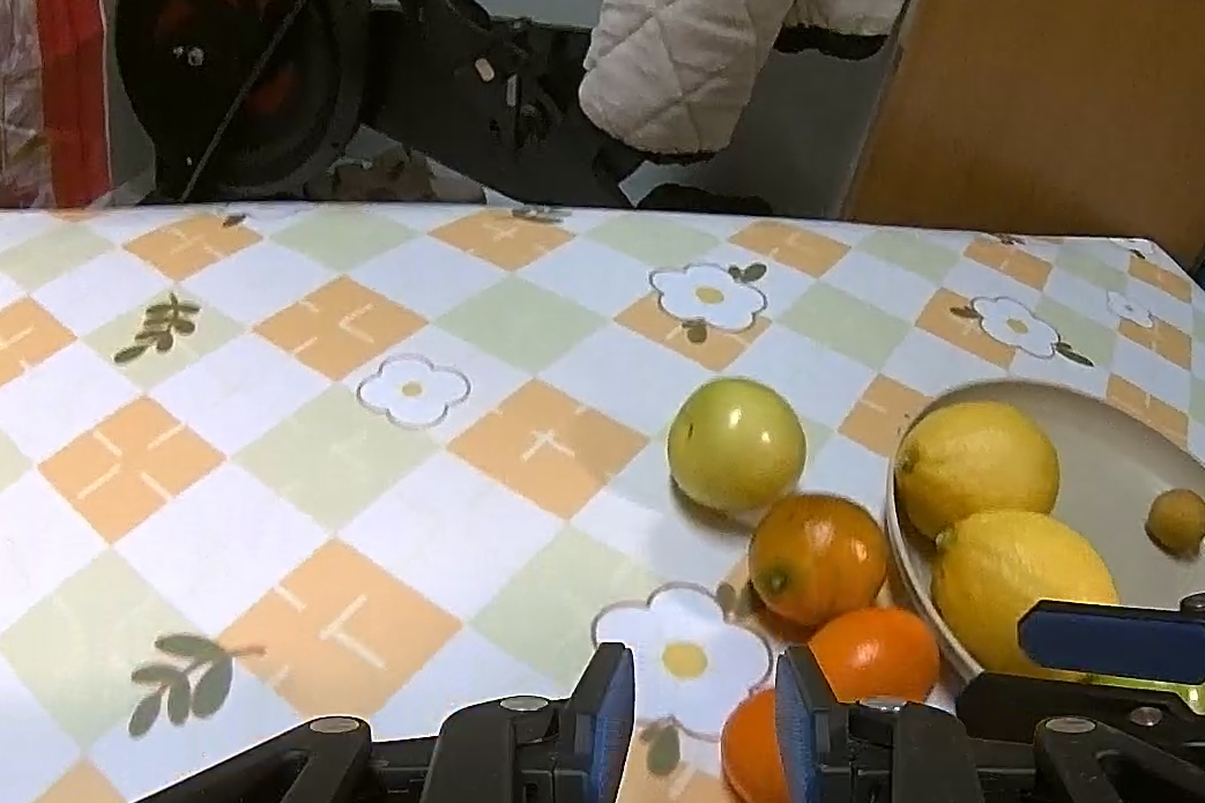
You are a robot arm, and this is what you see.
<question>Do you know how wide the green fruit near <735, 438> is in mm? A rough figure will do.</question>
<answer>46mm.</answer>
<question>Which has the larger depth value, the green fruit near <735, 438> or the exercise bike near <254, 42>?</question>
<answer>The exercise bike.</answer>
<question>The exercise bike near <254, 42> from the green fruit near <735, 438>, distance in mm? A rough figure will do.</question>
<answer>1042mm.</answer>
